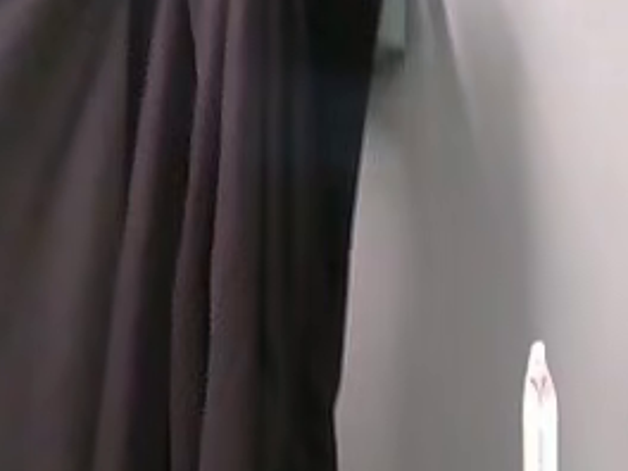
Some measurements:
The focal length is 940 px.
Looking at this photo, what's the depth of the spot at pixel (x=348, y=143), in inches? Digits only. 50.7
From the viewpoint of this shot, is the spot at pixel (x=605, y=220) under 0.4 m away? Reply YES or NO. NO.
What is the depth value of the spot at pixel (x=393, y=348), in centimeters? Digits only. 138.3
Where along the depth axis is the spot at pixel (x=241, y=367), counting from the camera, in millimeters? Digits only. 1040
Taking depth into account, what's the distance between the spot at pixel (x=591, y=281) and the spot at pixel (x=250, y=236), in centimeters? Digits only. 38.0
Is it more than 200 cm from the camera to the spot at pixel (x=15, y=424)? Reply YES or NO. NO.
